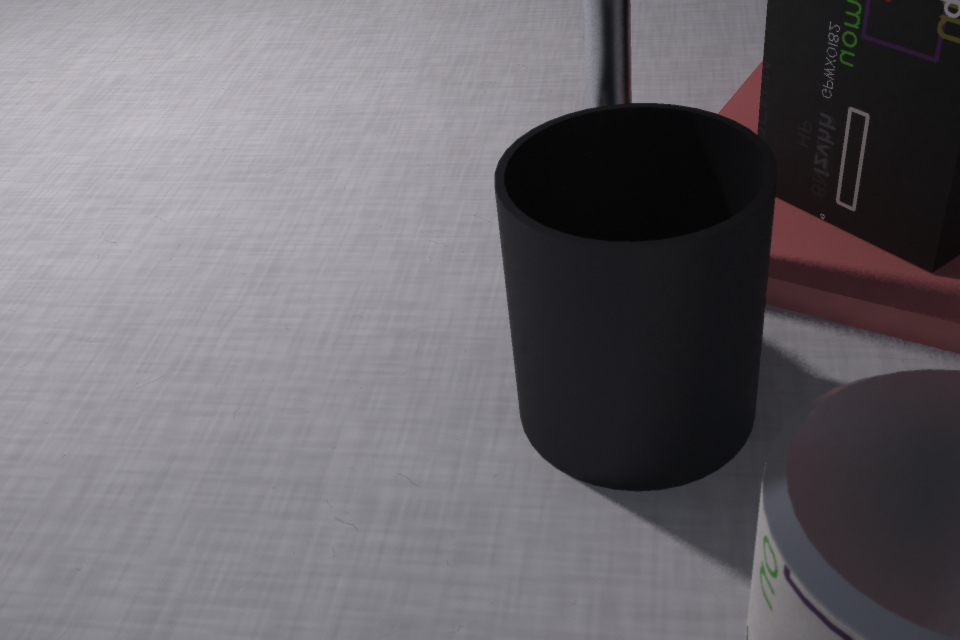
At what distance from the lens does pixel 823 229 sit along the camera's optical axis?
41.3 centimetres

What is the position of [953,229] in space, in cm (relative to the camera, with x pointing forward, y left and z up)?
(37.6, -17.7, 3.4)

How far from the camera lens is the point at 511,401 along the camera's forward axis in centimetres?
37.2

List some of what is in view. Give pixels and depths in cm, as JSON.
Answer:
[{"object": "mug", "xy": [640, 315], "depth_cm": 28.6}]

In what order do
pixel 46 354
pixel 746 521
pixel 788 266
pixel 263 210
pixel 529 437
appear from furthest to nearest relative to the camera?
pixel 263 210 > pixel 46 354 > pixel 788 266 > pixel 529 437 > pixel 746 521

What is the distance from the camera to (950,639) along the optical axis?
0.524 ft

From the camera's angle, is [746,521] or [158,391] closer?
[746,521]

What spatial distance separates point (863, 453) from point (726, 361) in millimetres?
116

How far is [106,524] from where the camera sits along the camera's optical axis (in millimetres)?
346

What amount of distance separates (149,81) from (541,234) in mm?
438

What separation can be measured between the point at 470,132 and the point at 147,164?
0.583ft

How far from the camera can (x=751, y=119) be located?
490 millimetres

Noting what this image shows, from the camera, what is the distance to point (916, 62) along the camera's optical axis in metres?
0.348

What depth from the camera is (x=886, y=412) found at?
0.652 feet

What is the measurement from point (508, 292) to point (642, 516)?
0.084 meters

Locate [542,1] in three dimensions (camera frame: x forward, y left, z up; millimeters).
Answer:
(670, -42, 213)

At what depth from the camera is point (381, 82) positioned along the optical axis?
598mm

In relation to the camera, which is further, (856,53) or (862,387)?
(856,53)
